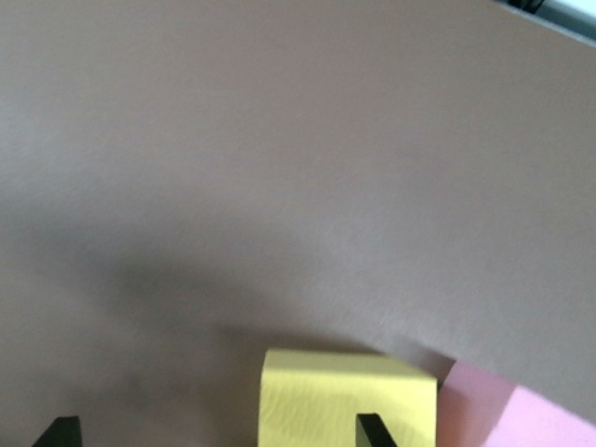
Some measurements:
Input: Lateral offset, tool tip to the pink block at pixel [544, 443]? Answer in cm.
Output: right by 10.7 cm
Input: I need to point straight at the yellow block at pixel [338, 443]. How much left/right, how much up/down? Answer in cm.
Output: right by 4.0 cm, down by 0.4 cm
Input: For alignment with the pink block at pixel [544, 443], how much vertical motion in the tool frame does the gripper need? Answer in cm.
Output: down by 0.2 cm
